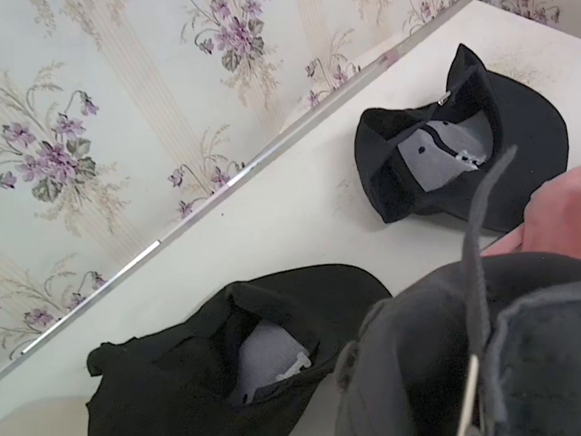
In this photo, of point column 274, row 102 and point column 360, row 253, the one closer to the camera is point column 360, row 253.
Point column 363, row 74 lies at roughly 76.3 cm from the camera.
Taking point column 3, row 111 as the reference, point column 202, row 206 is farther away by 15.1 cm.
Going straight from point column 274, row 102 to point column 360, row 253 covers 26.1 cm.
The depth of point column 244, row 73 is 66.6 cm.
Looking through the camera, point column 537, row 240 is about 45.7 cm away.
